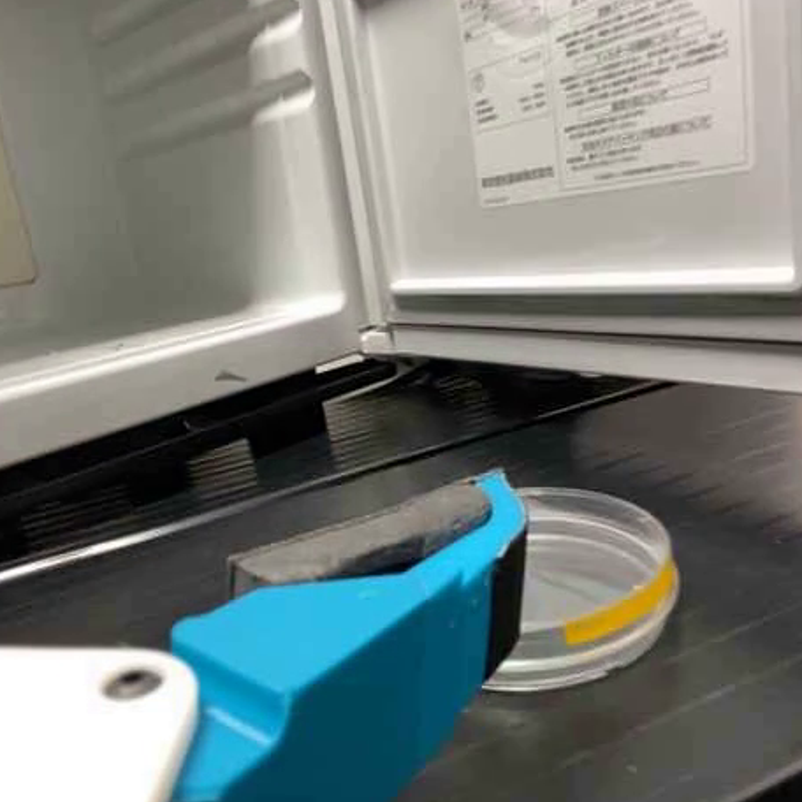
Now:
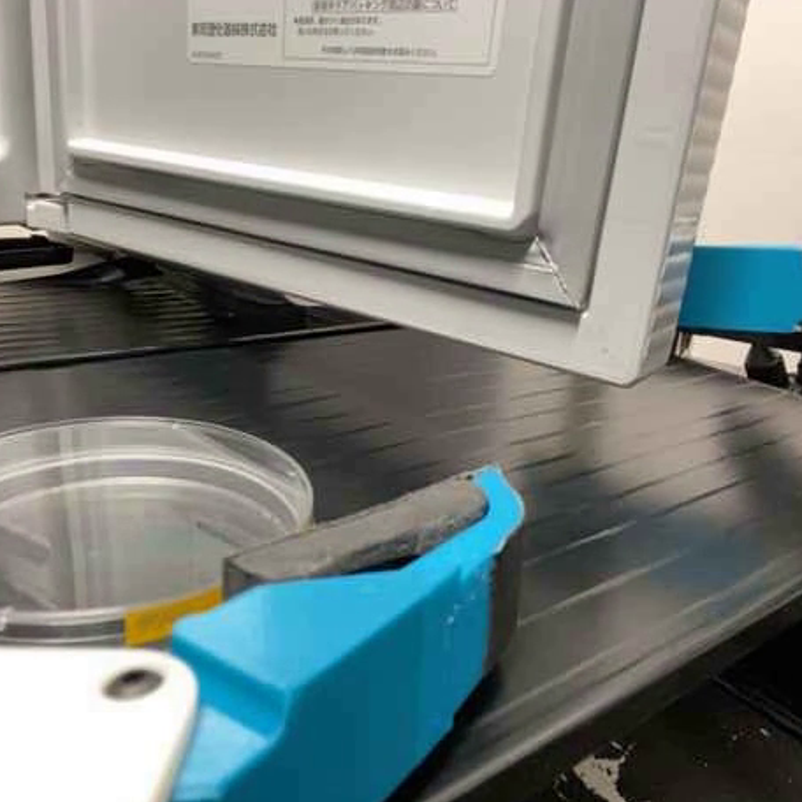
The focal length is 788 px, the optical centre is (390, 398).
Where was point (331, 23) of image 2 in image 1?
[600, 157]
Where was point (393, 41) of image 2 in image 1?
[657, 160]
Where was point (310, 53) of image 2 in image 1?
[584, 183]
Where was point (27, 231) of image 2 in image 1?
[362, 357]
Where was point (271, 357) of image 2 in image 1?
[575, 427]
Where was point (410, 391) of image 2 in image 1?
[716, 441]
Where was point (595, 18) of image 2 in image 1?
out of view
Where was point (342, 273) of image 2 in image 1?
[639, 350]
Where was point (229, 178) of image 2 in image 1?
[529, 291]
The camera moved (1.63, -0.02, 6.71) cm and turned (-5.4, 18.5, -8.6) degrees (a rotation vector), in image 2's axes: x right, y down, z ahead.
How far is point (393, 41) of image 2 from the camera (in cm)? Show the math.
Same point in image 1: (657, 160)
Lens distortion: small
With the camera's turn undone = (657, 160) rotated by (5.4, -18.5, 8.6) degrees = (434, 117)
Shift in y = 117 - 41 = 76 px
Pixels from centre = 117 - 398 = -281 px
Depth = (focal length * move down - pixels from centre * move ahead) / shift = (788 * (-0.02) - (-281) * 6.71) / 76 = (-15.76 - (-1885.51)) / 76 = 1869.75 / 76 = 24.6 cm
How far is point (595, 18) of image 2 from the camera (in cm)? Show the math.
Same point in image 1: out of view, so can't triangulate
Depth by eye ~ 21.1 cm
